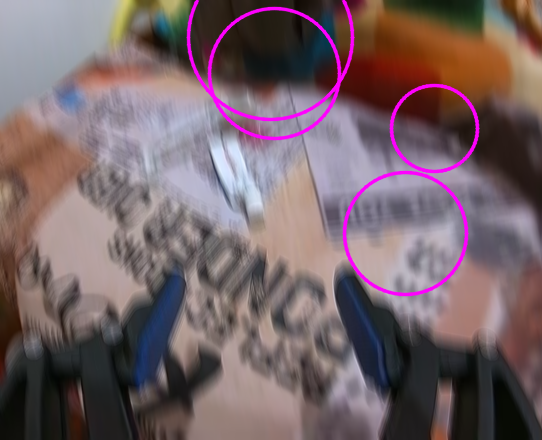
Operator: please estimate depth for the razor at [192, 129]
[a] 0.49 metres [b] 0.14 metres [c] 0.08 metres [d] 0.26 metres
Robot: d
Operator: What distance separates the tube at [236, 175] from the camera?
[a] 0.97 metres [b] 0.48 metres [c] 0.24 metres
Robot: c
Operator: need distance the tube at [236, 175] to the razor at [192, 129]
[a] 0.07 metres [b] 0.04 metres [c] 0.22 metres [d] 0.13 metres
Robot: a
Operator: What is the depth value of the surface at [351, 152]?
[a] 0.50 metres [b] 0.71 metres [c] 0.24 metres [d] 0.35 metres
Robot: c
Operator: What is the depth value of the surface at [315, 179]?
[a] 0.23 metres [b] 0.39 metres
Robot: a
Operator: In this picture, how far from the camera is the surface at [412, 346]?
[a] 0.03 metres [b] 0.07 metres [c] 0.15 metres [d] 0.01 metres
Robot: b
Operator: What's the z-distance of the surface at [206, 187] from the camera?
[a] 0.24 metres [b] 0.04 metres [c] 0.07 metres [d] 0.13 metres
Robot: a
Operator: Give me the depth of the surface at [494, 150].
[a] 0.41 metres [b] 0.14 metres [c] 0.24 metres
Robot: c
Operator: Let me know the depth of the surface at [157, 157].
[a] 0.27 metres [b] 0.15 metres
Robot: a
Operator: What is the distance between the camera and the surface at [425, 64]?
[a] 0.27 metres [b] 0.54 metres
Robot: a
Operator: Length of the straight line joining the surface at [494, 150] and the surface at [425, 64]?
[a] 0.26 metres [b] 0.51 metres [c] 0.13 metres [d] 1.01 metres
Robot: c
